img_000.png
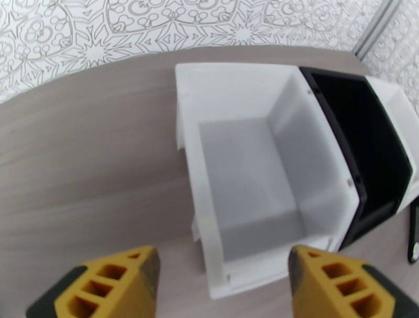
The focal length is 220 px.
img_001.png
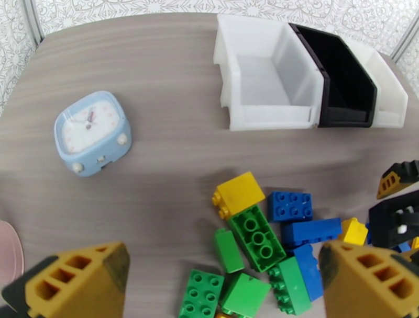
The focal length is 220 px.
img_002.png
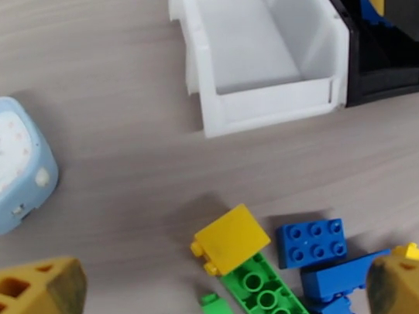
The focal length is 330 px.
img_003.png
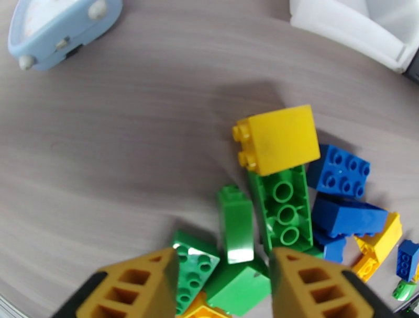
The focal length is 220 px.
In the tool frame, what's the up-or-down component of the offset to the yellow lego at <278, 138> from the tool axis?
Up 38 mm
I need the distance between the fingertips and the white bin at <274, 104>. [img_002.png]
About 164 mm
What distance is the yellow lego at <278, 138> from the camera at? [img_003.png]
About 113 mm
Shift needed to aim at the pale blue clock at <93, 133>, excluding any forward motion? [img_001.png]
Left 141 mm and up 5 mm
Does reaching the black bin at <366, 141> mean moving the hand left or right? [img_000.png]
Right
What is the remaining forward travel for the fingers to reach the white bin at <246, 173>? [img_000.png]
About 124 mm
